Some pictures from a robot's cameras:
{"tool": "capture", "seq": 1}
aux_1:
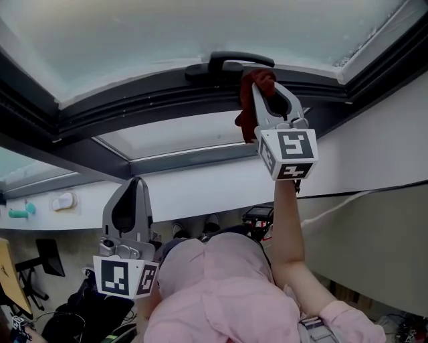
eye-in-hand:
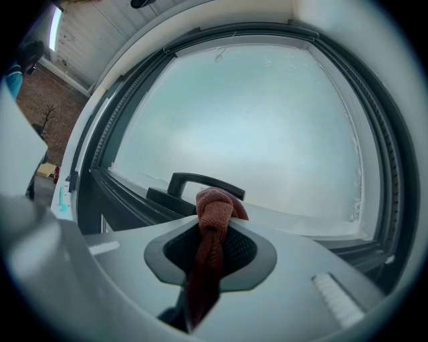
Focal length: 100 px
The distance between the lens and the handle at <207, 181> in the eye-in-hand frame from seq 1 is 137 mm.
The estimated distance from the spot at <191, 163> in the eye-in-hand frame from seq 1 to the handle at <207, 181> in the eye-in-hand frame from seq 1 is 79 mm.
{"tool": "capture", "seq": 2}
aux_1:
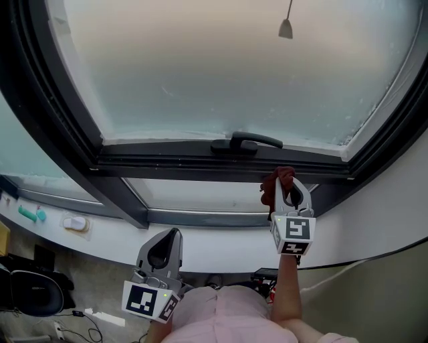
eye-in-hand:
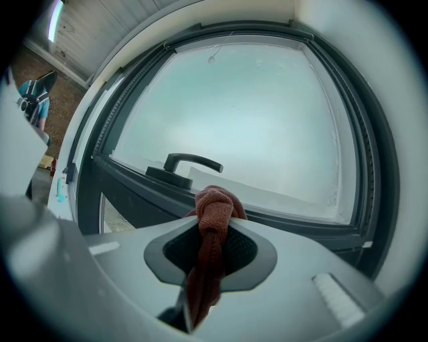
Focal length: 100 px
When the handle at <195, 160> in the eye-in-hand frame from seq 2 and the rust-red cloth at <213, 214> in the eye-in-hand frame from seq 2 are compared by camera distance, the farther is the handle.
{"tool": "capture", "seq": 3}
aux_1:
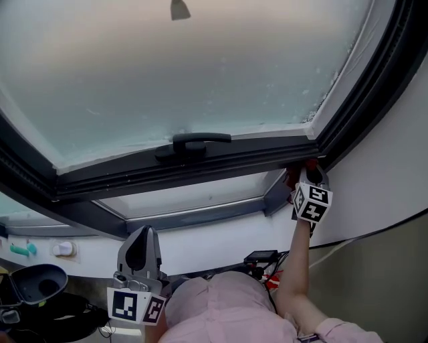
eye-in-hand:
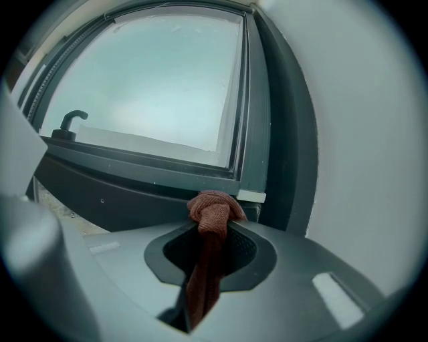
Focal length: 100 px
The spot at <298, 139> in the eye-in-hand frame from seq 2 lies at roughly 178 mm from the camera.
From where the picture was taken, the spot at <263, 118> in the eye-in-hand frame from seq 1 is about 181 mm away.
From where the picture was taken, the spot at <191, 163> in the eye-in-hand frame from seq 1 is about 201 mm away.
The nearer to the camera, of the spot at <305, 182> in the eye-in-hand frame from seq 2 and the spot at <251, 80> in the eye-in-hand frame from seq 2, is the spot at <305, 182> in the eye-in-hand frame from seq 2.
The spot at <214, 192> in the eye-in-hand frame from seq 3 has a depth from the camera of 98 mm.
